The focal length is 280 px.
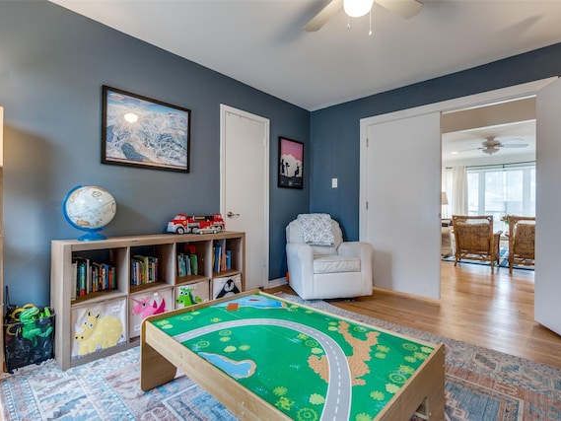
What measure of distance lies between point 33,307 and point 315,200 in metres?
3.14

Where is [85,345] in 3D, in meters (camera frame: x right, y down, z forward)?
(-1.21, 0.84, 1.75)

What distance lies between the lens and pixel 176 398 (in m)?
1.42

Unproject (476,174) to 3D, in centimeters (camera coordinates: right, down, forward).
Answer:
(537, -100, 765)

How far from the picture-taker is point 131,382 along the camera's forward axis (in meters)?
1.56

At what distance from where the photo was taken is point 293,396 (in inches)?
35.2

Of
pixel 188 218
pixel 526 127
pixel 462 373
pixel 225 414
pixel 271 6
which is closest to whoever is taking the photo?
pixel 225 414

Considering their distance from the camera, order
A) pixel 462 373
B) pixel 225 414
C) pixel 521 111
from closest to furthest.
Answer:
pixel 225 414, pixel 462 373, pixel 521 111

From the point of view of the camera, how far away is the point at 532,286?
3471mm

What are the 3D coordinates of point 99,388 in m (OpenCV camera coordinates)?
(-0.97, 0.95, 1.51)

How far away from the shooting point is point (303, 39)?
2337mm

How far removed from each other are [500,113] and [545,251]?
211 centimetres

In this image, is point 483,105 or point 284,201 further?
point 284,201

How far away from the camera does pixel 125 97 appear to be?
2263 mm

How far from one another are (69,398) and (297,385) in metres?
1.27

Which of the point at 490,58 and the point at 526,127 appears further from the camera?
the point at 526,127

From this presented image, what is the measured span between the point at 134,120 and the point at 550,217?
136 inches

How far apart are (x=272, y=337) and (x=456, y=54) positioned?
2.88 meters

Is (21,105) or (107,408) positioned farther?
(21,105)

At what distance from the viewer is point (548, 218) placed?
2259mm

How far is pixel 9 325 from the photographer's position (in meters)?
1.64

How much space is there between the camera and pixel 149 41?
94.2 inches

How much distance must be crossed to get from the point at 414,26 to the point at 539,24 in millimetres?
928
